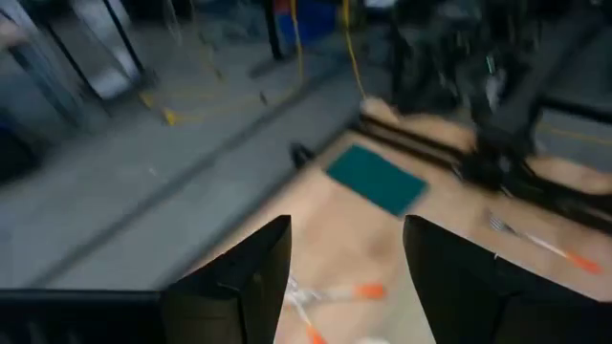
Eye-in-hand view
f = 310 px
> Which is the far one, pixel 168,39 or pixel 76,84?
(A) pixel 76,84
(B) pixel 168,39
B
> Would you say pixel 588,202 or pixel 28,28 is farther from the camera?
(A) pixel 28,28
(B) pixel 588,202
A
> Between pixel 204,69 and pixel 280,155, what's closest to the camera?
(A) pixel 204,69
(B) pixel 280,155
B
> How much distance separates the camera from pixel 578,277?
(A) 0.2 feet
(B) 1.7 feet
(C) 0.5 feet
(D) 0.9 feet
B
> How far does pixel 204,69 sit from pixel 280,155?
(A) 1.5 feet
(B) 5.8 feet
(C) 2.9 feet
B
